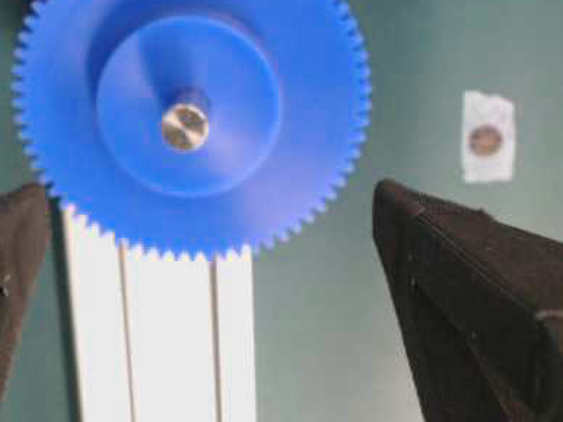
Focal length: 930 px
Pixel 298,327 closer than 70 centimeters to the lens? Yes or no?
yes

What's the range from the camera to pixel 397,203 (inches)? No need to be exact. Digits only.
6

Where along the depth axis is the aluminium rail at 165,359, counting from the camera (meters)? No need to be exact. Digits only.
0.33

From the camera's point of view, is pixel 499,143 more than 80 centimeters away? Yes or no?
no

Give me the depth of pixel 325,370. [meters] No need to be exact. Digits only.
0.36

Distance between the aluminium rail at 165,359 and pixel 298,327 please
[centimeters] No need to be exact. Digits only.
5

